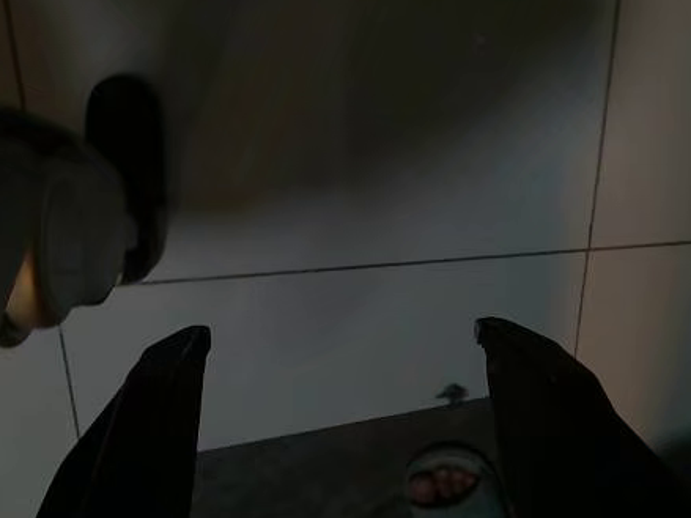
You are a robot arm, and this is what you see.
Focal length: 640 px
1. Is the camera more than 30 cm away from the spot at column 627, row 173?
Yep.
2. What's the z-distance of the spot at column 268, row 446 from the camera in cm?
About 71.2 cm.
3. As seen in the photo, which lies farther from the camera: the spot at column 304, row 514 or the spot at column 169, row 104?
The spot at column 304, row 514.
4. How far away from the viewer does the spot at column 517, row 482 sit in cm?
About 10.0 cm.
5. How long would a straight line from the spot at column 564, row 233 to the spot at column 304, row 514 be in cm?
About 43.5 cm.
